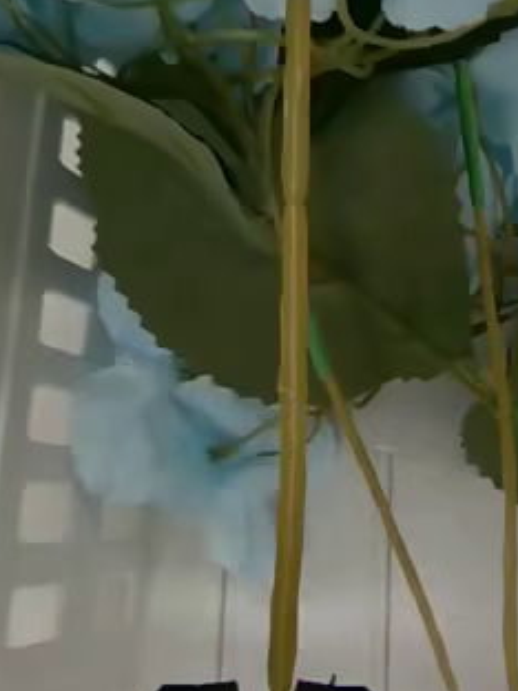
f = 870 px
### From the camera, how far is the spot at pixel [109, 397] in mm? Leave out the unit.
247

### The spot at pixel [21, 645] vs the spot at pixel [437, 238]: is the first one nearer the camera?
No

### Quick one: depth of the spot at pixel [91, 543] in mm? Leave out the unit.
261

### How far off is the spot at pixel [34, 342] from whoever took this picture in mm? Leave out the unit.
234

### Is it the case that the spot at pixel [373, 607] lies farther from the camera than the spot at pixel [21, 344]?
Yes

